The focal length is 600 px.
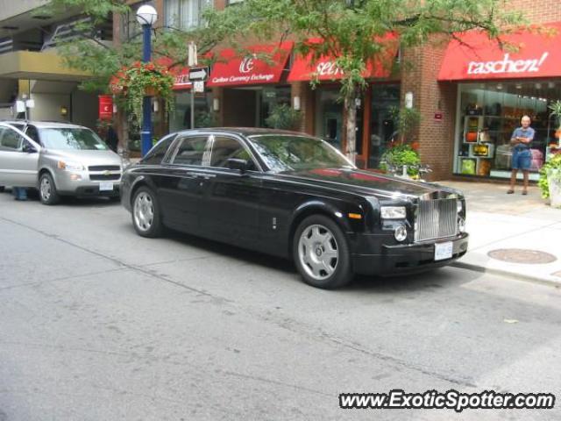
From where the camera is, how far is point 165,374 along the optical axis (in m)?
4.13

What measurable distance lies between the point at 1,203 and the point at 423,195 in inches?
383

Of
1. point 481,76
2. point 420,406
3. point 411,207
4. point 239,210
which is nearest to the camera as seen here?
point 420,406

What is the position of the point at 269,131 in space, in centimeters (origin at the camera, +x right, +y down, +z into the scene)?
(-15, -105, 799)

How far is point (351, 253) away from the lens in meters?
6.12

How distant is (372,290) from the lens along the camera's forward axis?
642cm

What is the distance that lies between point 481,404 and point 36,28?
3826 centimetres

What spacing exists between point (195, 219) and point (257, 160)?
4.34 feet

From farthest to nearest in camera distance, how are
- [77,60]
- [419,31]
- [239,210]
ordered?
[77,60] → [419,31] → [239,210]

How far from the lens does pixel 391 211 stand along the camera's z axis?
19.9ft

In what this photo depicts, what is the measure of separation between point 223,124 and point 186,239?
44.9 ft

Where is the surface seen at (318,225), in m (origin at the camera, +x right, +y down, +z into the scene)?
(0.40, 0.16, 6.41)

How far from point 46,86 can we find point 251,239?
2739 cm

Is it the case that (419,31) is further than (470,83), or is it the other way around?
(470,83)

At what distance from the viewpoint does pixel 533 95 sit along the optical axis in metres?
16.0

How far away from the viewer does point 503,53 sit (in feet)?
48.6

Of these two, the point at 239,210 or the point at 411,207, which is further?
the point at 239,210

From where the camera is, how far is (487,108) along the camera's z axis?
1691 centimetres

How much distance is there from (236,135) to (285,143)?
2.08 ft

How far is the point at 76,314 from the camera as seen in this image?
17.7 ft

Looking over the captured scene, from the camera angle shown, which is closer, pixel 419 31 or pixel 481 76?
pixel 419 31

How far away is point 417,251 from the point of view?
241 inches

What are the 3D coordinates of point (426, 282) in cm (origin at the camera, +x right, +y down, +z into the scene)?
(165, 82, 684)
